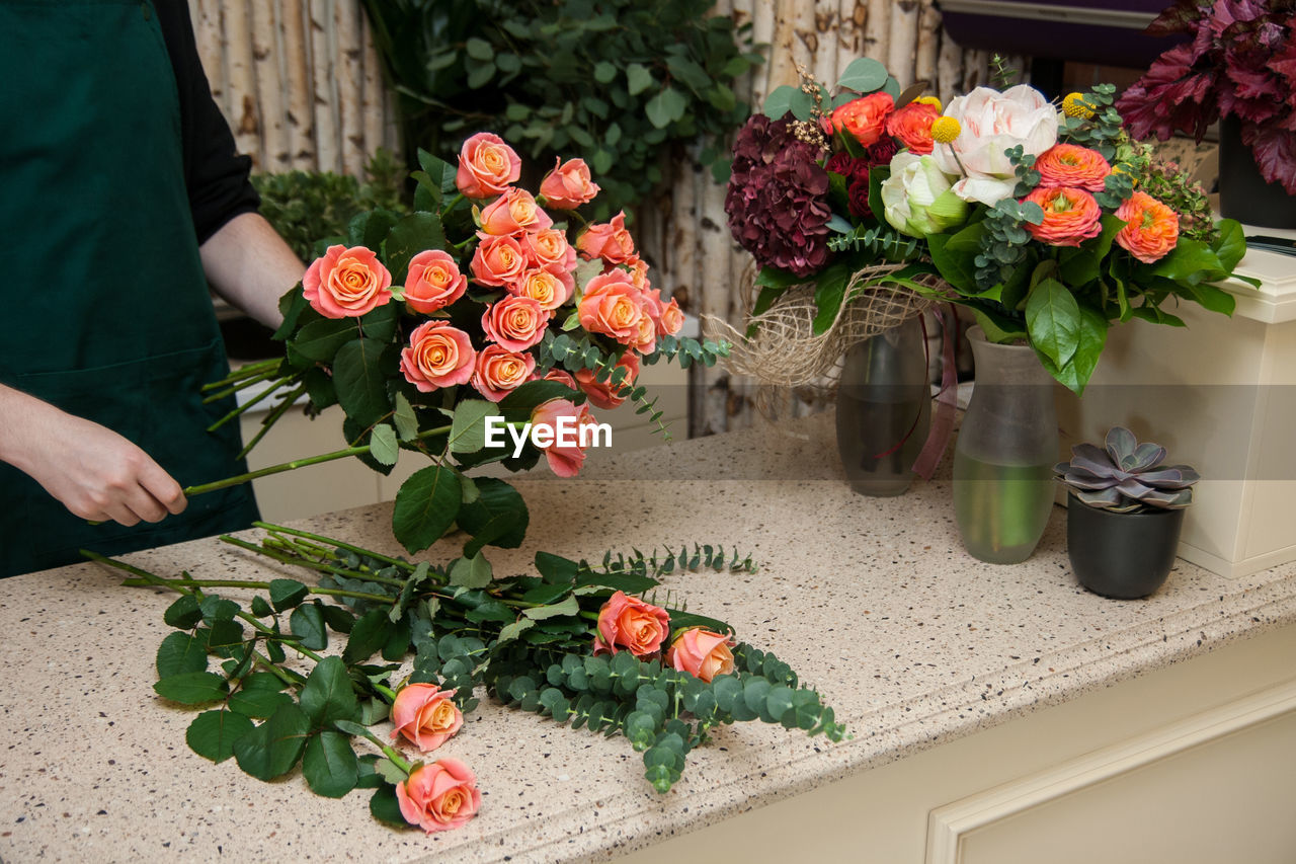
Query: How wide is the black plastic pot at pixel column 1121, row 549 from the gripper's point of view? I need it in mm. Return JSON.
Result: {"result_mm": 96}
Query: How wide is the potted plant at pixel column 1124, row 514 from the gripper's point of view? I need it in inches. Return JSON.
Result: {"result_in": 4.1}
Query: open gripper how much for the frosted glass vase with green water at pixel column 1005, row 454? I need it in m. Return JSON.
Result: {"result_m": 0.094}
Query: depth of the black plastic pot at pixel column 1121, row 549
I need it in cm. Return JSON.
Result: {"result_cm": 155.8}
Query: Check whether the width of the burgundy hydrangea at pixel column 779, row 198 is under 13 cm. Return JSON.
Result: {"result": true}
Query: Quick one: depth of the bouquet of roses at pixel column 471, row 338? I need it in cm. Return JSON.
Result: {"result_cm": 153.7}
